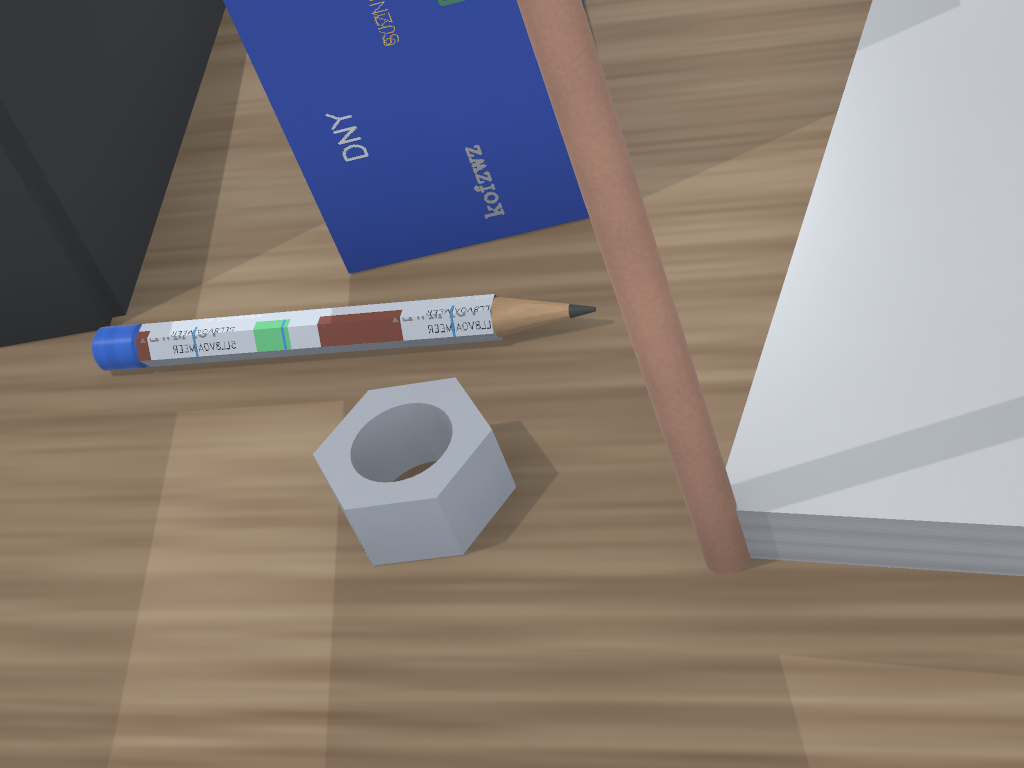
[request] Give me the depth of the surface at (87, 619).
A: 168.1 centimetres
B: 37.8 centimetres
C: 79.8 centimetres
[reply] B
[request] How far away from the viewer does the pencil at pixel (324, 331) sit?
A: 8.5 centimetres
B: 18.7 centimetres
C: 89.8 centimetres
D: 40.9 centimetres
[reply] D
[request] What depth does the camera see the nut at pixel (403, 444) at?
A: 117.3 centimetres
B: 80.4 centimetres
C: 37.8 centimetres
D: 55.2 centimetres
[reply] C
[request] Find the depth of the surface at (658, 484).
A: 18.3 centimetres
B: 36.0 centimetres
C: 9.3 centimetres
[reply] B
[request] Please determine whether the surface at (714, 463) is closer to the camera than the surface at (491, 33).
A: Yes
B: No
[reply] A
[request] What depth would a depth sensor at the camera report for the surface at (355, 439)?
A: 18.6 centimetres
B: 36.8 centimetres
[reply] B
